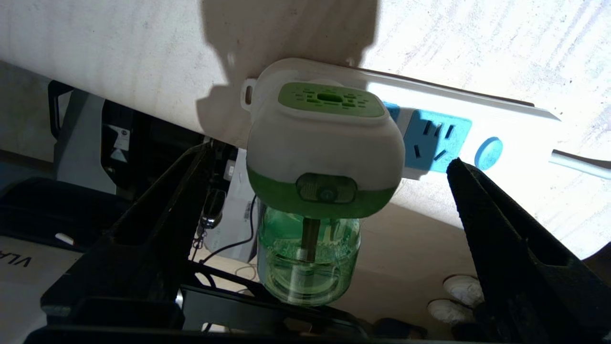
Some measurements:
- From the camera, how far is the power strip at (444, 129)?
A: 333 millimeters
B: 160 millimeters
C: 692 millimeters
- B
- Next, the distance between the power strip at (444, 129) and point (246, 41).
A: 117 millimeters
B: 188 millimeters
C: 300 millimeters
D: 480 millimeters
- A
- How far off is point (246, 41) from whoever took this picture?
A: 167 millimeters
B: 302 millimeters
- A
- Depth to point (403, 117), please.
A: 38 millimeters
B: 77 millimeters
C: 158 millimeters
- C
